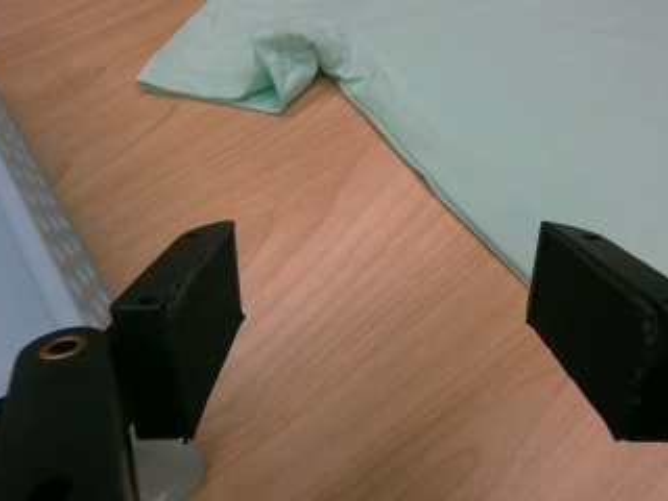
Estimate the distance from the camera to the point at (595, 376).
81 millimetres
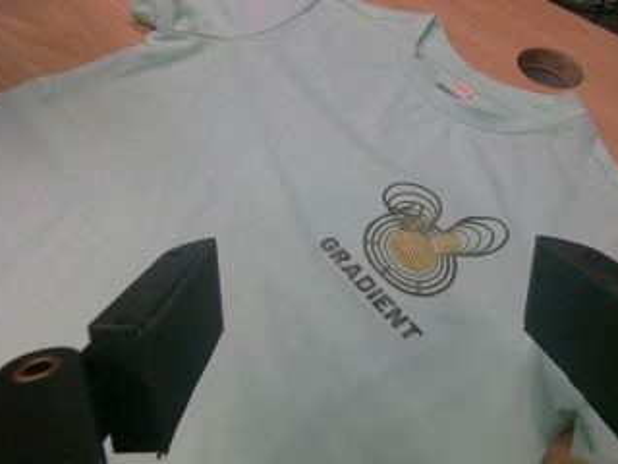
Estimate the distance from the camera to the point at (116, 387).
66 millimetres
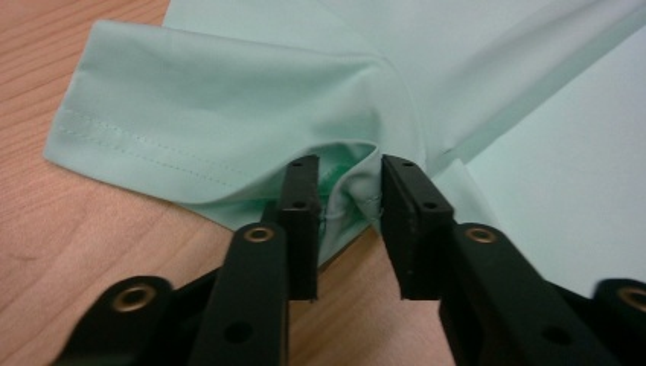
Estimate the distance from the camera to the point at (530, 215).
106 millimetres
